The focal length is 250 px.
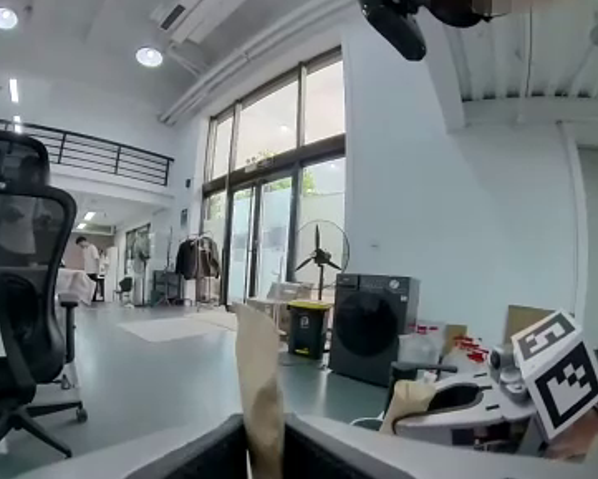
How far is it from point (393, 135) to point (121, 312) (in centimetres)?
456.7

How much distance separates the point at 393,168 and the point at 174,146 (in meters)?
5.302

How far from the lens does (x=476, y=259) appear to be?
2.096m

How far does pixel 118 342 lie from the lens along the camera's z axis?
1.901 meters

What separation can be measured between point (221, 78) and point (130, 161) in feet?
8.680

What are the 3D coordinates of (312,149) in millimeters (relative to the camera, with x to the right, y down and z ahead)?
(202, -1272, 3610)

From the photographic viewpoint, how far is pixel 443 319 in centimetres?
216.0

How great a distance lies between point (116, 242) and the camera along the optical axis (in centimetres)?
630.4

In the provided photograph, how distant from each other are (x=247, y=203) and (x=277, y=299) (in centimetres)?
225.1

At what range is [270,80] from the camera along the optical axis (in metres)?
4.466

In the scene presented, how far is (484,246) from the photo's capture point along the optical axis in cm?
207.5

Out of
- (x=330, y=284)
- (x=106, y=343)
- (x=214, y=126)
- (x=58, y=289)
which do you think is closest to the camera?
(x=58, y=289)

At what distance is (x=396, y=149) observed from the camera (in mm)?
2681

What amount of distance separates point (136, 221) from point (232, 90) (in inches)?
167.16

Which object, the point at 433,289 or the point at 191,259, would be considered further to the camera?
the point at 191,259

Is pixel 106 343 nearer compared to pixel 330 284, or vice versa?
pixel 106 343

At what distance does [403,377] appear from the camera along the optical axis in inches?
13.32

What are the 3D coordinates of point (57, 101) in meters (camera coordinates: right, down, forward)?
(-4.742, -3.229, 3.646)

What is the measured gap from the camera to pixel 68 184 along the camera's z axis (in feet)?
12.183

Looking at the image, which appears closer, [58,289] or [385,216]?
[58,289]

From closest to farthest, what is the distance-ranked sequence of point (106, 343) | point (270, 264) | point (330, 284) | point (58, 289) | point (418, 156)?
point (58, 289)
point (106, 343)
point (418, 156)
point (330, 284)
point (270, 264)

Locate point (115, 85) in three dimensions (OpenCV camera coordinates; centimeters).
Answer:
(-389.0, -373.9, 452.7)

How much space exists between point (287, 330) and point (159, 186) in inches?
185.23
